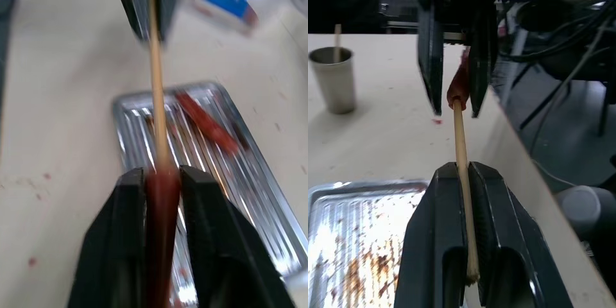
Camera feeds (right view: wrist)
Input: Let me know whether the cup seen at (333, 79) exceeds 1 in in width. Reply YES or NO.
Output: YES
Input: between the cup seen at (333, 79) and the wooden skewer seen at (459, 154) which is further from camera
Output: The cup
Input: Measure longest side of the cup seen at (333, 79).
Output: 4.1 in
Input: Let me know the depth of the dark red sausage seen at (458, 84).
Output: 5.4 in
